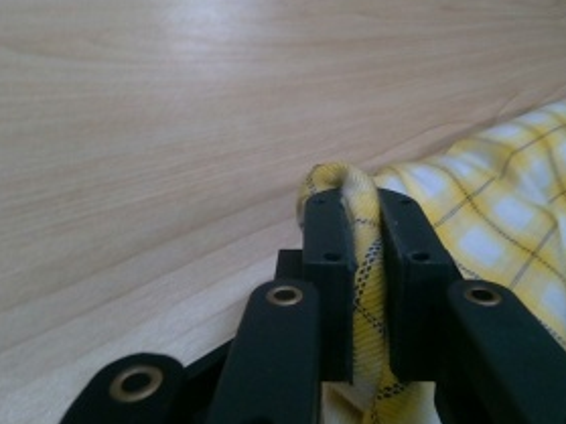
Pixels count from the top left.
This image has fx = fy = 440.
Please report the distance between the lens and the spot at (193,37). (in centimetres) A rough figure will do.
Around 22 cm
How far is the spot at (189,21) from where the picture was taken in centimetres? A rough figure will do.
Around 22 cm
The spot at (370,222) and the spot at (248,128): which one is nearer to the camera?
The spot at (370,222)
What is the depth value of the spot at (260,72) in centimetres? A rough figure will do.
Around 22 cm
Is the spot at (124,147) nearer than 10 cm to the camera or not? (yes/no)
No
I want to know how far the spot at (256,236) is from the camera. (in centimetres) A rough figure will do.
Around 17 cm
